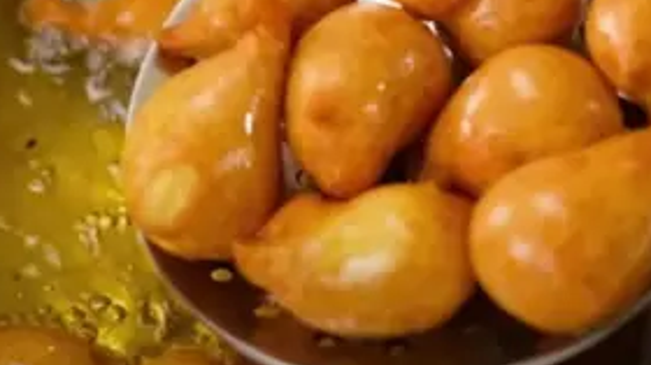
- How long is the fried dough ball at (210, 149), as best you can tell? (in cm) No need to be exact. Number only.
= 5
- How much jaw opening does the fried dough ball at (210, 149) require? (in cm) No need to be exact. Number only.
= 3
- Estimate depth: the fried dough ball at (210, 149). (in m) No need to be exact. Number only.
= 0.41
